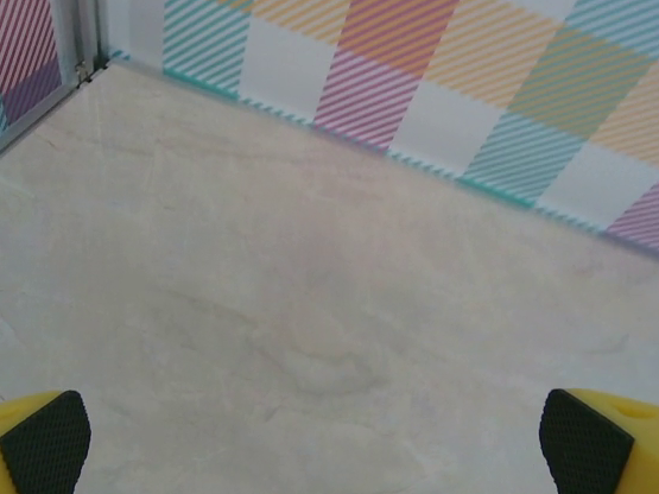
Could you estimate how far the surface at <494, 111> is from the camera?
17.9 in

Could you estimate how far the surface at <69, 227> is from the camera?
12.7 in

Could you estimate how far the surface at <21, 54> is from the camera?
15.8 in

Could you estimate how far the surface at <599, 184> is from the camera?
19.3 in

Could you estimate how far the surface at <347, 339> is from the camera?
13.1 in

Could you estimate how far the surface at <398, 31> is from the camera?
16.5 in

